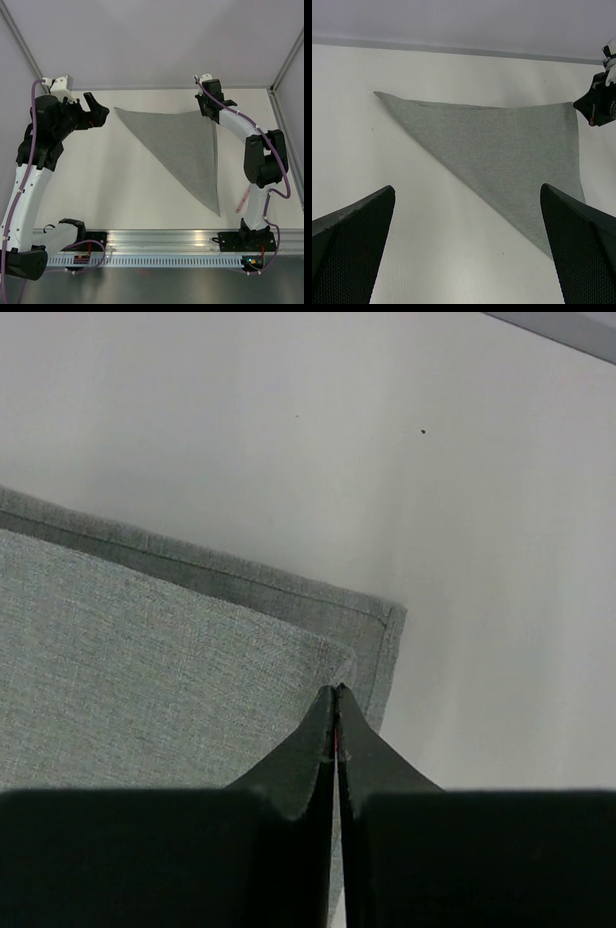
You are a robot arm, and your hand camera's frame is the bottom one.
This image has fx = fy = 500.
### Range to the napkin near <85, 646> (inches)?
~9.2 inches

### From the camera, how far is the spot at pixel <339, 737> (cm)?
~10.1 centimeters

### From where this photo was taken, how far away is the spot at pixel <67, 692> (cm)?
~23.3 centimeters

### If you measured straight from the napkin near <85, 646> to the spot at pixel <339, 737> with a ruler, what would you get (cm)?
~17.0 centimeters

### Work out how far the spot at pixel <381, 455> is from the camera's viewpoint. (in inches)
~10.5 inches

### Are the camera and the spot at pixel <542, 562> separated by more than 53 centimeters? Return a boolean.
false

